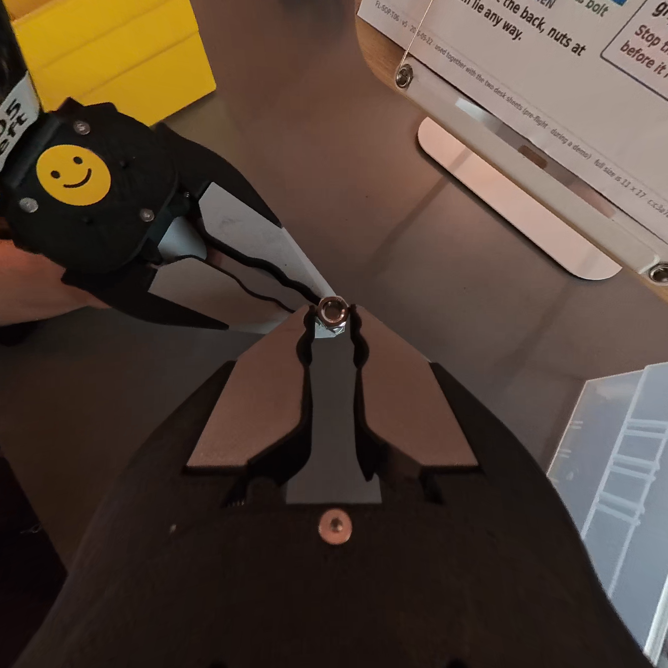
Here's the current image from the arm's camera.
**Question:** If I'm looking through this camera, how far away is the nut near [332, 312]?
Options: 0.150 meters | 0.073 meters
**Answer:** 0.150 meters

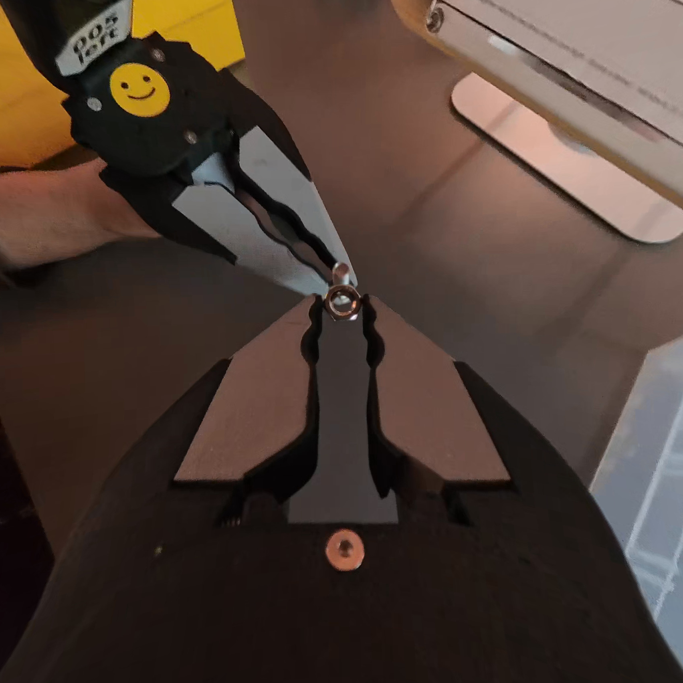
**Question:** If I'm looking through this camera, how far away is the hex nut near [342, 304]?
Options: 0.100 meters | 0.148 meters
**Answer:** 0.148 meters

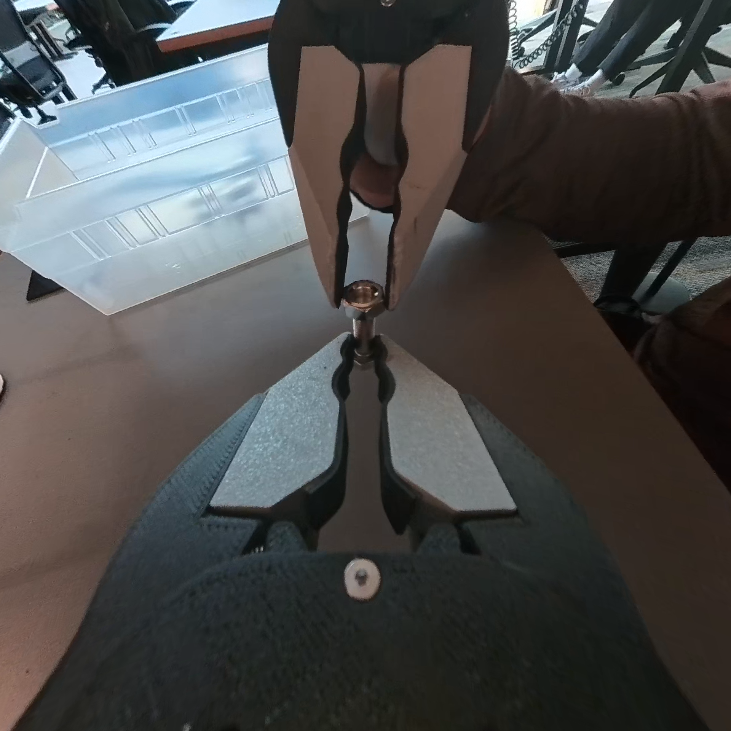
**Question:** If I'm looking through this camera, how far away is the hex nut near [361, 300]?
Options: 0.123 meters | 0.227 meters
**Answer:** 0.123 meters

